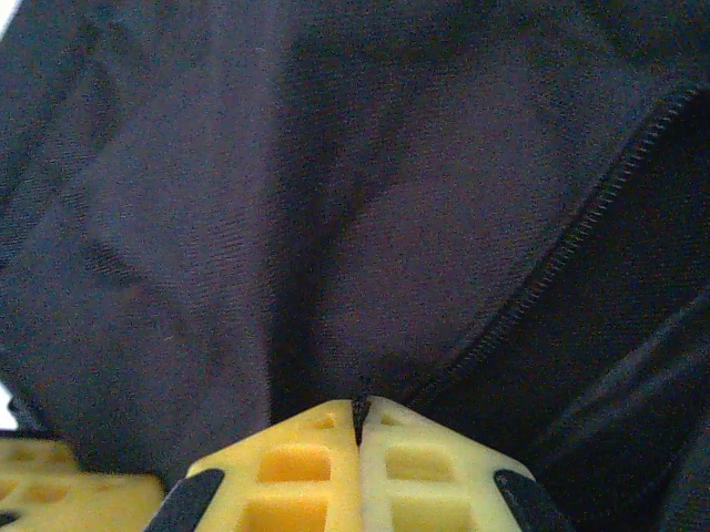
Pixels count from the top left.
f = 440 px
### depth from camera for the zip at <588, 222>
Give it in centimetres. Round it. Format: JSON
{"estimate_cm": 10}

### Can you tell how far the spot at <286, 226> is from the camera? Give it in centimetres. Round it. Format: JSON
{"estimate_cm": 11}

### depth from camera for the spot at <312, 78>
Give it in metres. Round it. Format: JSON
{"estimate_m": 0.11}

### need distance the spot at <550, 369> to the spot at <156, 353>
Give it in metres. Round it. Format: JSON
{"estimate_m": 0.12}

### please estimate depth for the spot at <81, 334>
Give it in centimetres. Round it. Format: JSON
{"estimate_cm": 15}

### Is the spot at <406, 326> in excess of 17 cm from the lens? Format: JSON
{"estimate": false}

